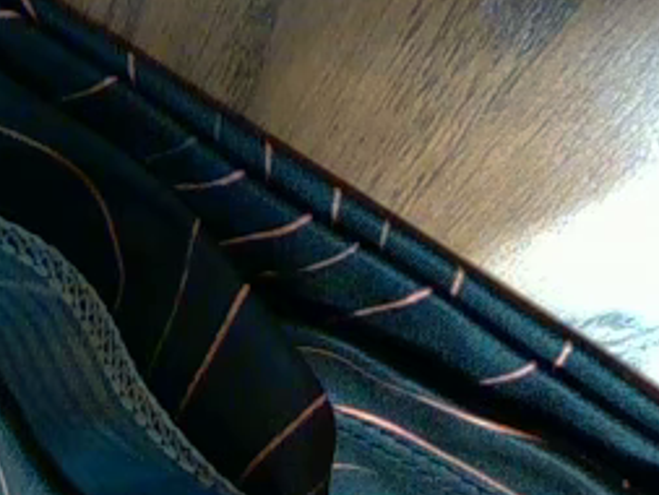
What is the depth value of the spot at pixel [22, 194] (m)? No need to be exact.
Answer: roughly 0.11 metres
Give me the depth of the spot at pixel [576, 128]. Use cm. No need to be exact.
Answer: roughly 8 centimetres
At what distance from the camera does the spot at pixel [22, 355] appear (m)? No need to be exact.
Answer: roughly 0.12 metres
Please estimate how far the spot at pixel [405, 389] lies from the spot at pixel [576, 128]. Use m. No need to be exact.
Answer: roughly 0.04 metres
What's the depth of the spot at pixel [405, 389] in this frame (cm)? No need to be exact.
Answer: roughly 10 centimetres
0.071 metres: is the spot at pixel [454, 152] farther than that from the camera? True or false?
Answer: true
